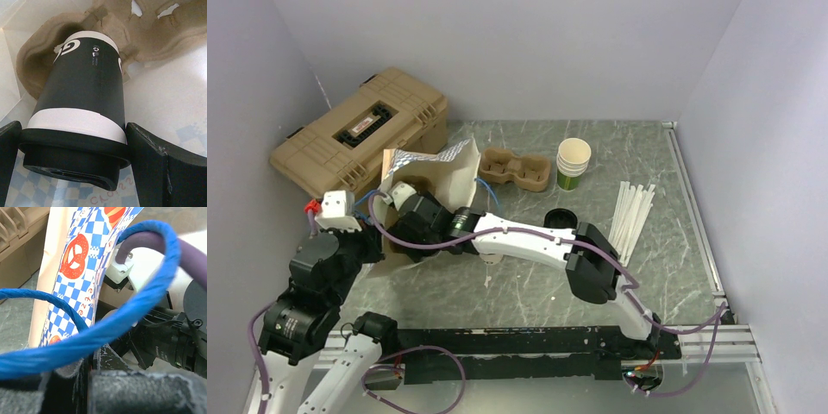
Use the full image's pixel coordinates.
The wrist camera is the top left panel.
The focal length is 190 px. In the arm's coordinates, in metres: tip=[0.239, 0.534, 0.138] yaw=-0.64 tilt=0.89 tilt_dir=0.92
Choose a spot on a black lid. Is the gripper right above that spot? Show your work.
Black lid: pixel (75, 161)
Spot straight below the gripper: (74, 126)
Offset right in the picture ~ 0.000 m
Offset up in the picture ~ -0.017 m
Picture right, in the arm's axes = (cos(yaw), sin(yaw)) = (cos(-0.64), sin(-0.64)) = (0.802, -0.597)
Picture up, in the arm's axes = (-sin(yaw), cos(yaw)) = (0.597, 0.802)
Move = offset right * picture right + offset up * picture up = 0.000 * (0.802, -0.597) + (-0.017) * (0.597, 0.802) = (-0.010, -0.014) m
Target = tip + move = (0.239, 0.534) + (-0.010, -0.014) = (0.229, 0.520) m
Length of the move = sqrt((-0.010)**2 + (-0.014)**2) = 0.017 m
Lined up (within 0.02 m)? 0.017 < 0.02, so yes
